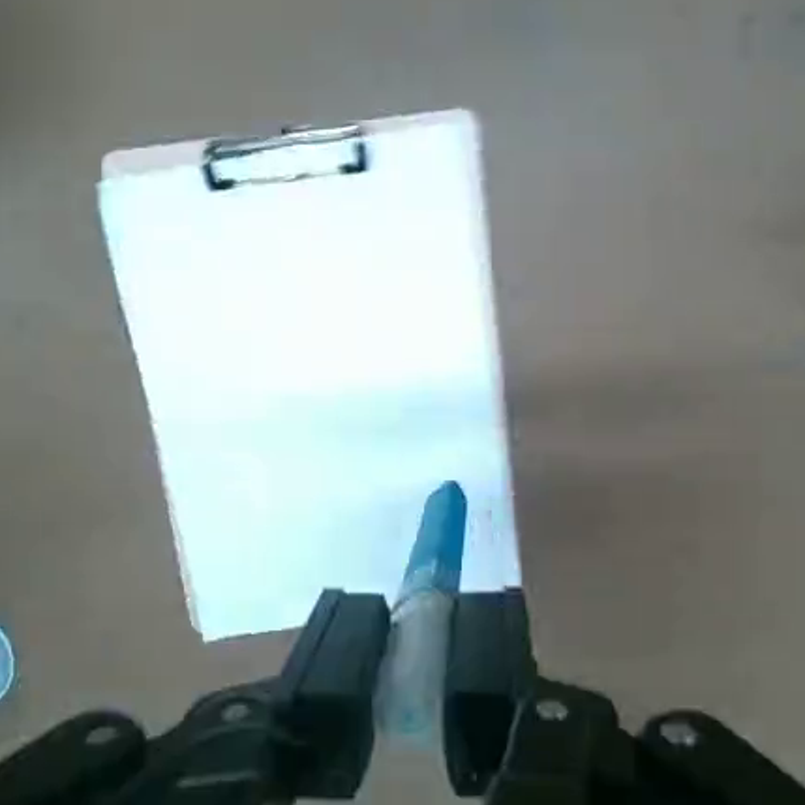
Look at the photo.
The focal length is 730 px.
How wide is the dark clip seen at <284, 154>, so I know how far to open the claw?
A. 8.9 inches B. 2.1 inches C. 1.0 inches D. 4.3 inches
C

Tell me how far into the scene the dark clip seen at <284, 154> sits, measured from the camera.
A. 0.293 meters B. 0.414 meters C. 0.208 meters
B

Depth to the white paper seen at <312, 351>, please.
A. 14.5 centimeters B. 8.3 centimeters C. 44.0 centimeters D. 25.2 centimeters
C

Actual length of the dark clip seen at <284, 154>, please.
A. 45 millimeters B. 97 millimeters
B

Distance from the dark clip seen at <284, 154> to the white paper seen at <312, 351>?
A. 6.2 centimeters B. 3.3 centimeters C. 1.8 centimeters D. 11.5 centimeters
D

